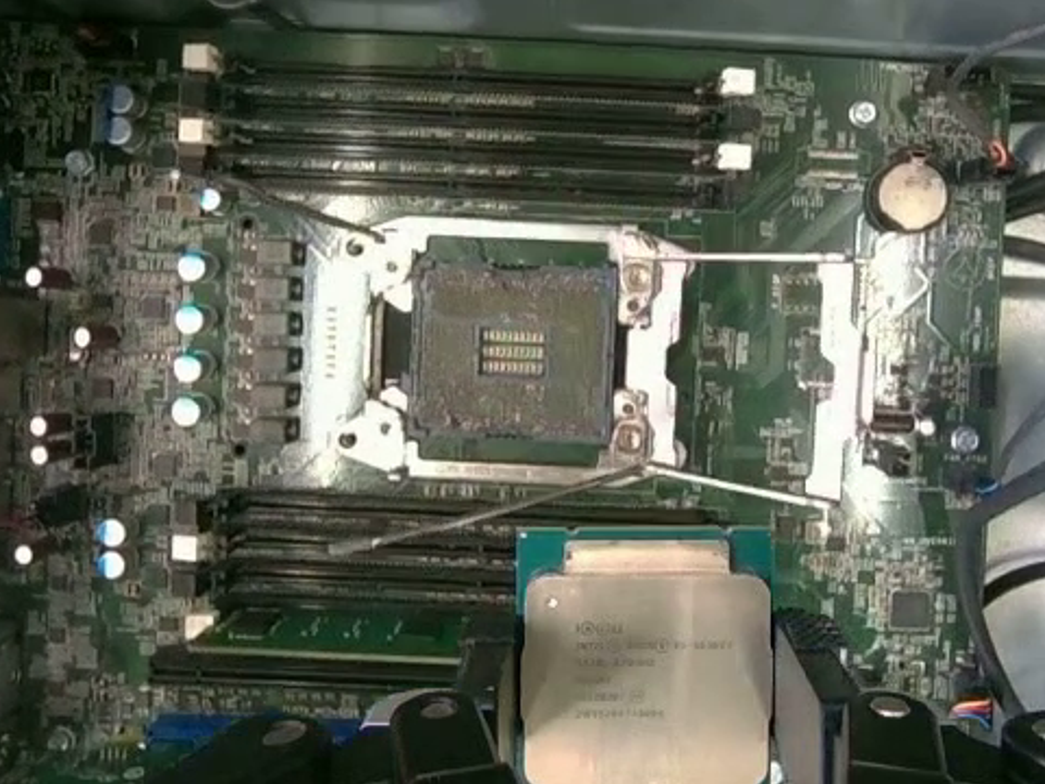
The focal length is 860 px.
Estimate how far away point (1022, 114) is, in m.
0.269
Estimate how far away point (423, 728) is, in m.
0.099
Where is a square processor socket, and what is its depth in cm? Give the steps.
Pixel: (512, 343)
Opposite edges: (411, 351), (612, 356)
Size in pixels = sqrt((612 - 411)^2 + (356 - 351)^2) = 201 px
Physical size ≈ 5.8 cm
Distance = focal length * physical size / size in pixels = 860 * 5.8 / 201 = 24.8 cm
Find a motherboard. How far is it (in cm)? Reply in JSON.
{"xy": [332, 299], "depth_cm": 25.2}
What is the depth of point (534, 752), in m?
0.144
